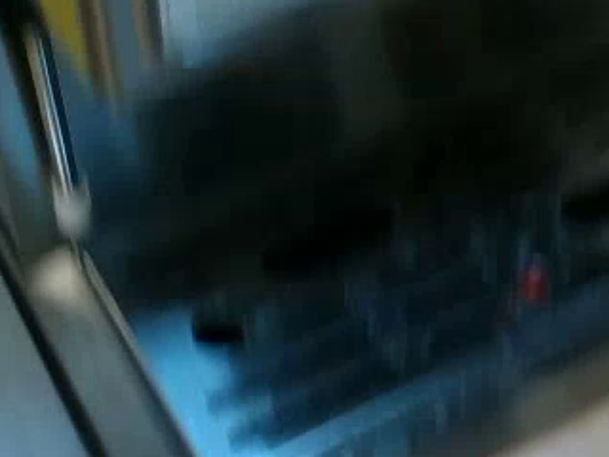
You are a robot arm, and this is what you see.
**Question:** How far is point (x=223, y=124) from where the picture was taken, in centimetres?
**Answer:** 42.3 cm

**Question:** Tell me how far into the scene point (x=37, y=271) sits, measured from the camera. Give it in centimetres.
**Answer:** 41.9 cm

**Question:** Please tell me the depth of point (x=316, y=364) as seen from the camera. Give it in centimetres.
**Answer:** 39.2 cm

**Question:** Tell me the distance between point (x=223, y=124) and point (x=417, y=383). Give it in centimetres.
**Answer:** 11.8 cm

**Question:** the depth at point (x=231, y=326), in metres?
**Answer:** 0.401 m

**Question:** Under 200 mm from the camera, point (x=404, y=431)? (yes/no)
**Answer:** No

